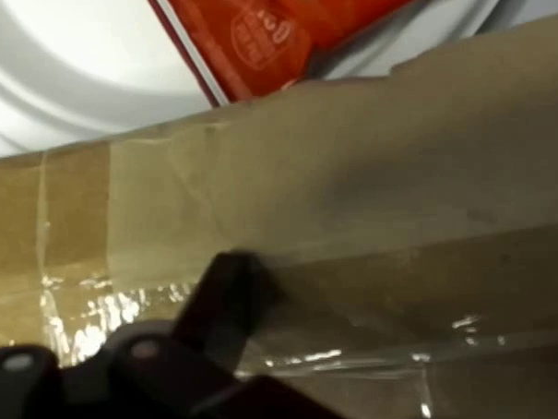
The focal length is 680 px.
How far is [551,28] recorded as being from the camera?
14.4 centimetres

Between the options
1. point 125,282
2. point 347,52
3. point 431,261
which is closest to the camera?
point 431,261

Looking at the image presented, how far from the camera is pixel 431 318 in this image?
13.9 cm

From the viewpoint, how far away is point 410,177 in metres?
0.143

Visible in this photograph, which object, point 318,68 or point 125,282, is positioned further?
point 318,68

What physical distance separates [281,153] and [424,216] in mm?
38

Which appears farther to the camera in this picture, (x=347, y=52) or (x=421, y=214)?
(x=347, y=52)

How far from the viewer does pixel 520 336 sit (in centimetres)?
13.5

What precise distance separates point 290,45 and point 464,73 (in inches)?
2.01

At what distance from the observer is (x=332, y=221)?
145mm

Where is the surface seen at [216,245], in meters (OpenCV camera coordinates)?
(-0.014, 0.008, 0.152)

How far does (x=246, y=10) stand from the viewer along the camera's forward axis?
18.4 centimetres

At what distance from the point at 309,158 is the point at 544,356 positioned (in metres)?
0.065

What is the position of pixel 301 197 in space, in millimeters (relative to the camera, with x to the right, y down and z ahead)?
(5, -3, 150)

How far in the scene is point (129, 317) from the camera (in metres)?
0.158

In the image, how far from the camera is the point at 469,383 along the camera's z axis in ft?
0.457

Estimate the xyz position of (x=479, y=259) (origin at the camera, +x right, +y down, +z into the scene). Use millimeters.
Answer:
(40, 10, 134)

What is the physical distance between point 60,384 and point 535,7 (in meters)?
0.157

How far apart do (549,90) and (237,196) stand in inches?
2.80

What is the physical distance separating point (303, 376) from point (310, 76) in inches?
3.20

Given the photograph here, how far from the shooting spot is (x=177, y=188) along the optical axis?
163mm

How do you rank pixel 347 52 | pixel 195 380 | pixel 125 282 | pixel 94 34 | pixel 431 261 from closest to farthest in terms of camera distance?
pixel 195 380 → pixel 431 261 → pixel 125 282 → pixel 347 52 → pixel 94 34

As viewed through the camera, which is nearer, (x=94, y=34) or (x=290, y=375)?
(x=290, y=375)
